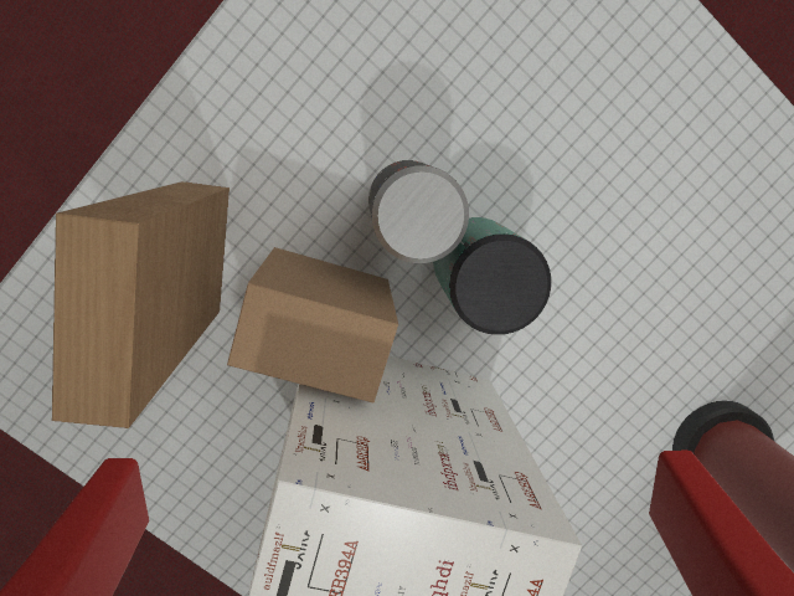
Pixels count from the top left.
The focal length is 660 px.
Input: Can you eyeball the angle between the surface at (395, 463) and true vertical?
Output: approx. 0 degrees
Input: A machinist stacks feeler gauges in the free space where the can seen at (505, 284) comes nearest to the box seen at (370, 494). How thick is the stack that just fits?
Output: approx. 67 mm
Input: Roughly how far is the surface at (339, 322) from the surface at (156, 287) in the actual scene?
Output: approx. 119 mm
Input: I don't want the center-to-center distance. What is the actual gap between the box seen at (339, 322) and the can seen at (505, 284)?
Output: approx. 41 mm
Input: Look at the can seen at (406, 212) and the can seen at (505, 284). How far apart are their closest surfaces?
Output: approx. 8 mm
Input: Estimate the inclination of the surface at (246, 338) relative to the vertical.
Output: approx. 90 degrees
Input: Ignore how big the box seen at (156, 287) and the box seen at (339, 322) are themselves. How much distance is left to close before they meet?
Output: approx. 32 mm
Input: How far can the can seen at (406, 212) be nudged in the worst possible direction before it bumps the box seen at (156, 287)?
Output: approx. 116 mm
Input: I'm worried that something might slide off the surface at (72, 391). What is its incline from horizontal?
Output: approx. 0 degrees
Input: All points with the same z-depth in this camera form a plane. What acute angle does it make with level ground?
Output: approx. 14 degrees
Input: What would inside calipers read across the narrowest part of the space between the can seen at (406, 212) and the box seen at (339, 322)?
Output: approx. 37 mm
